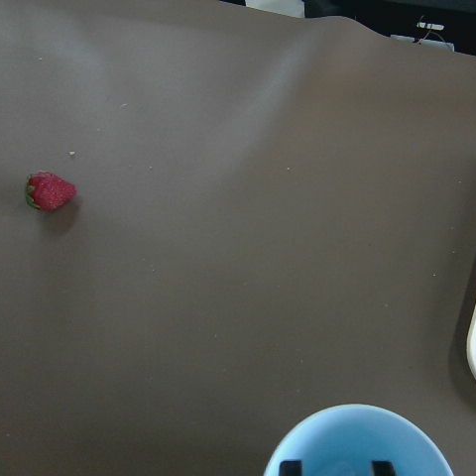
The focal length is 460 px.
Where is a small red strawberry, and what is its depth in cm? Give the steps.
Pixel: (48, 192)
Edges: (39, 210), (56, 176)
Apparent span = √((56 − 39)² + (210 − 176)²) = 38 px
Physical span ≈ 3.0 cm
Depth = focal length × physical span ÷ apparent span = 460 × 3.0 ÷ 38 = 36.3 cm
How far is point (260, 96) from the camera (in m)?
0.44
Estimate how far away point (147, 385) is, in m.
0.29
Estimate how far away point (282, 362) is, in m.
0.29
